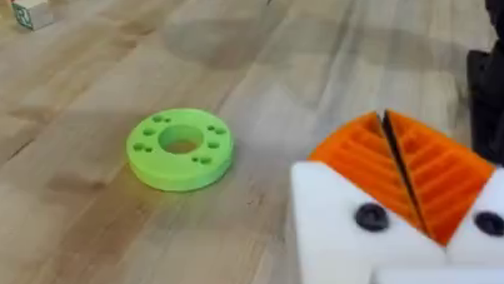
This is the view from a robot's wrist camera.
[request] How wide must the gripper open to fit around the green disc near (180, 142)? Measure in cm.
[reply] Approximately 8.5 cm
[request] How far back from the lens is the green disc near (180, 142)? Measure in cm.
[reply] Approximately 39.7 cm
